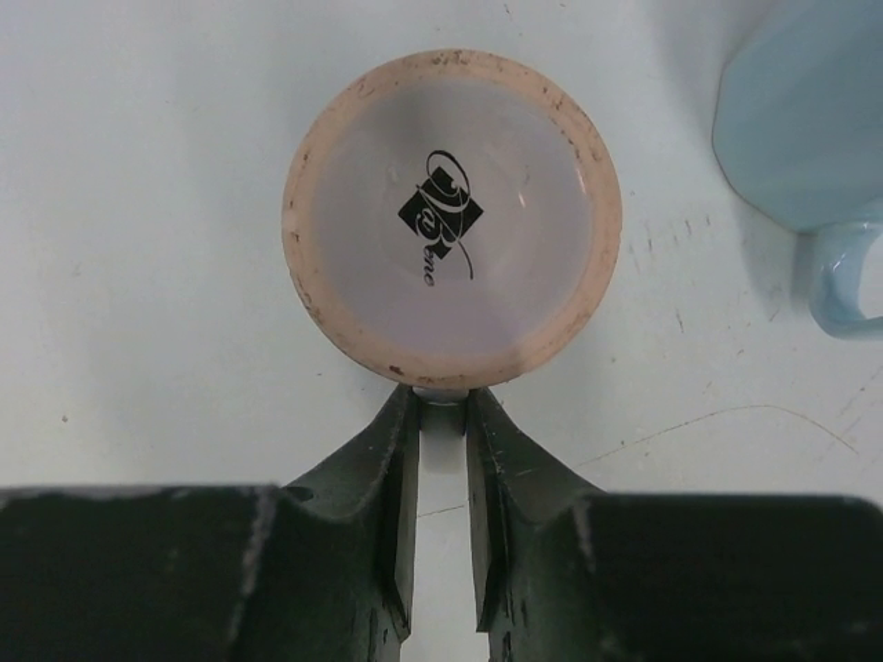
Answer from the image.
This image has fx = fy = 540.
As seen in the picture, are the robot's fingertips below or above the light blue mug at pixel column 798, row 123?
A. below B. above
A
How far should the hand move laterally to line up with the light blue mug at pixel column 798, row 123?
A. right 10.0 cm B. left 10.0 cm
A
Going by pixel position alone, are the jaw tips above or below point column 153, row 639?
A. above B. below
A
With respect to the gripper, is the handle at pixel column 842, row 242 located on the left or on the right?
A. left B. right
B
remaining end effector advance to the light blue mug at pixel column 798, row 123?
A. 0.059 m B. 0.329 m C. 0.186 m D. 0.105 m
A
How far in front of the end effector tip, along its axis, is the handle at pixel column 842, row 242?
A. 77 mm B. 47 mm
B
